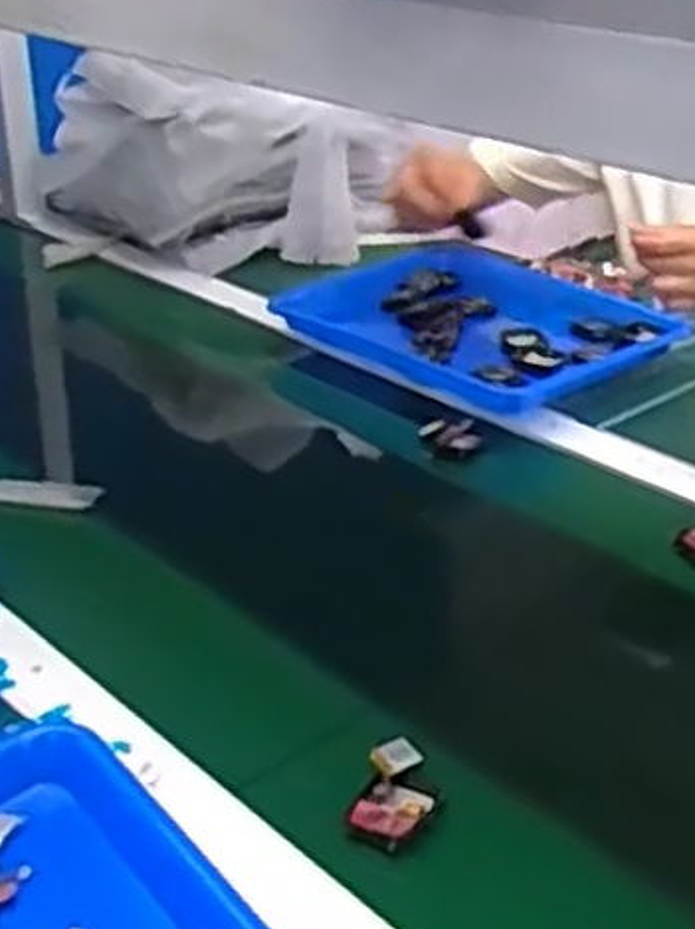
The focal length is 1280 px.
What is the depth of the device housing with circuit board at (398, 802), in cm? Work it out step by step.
Edges: (414, 744), (372, 846)
Real span ≈ 5.5 cm
Span in pixels = √((414 − 372)² + (846 − 744)²) = 110 px
Depth = focal length × real span ÷ span in pixels = 1280 × 5.5 ÷ 110 = 64.0 cm
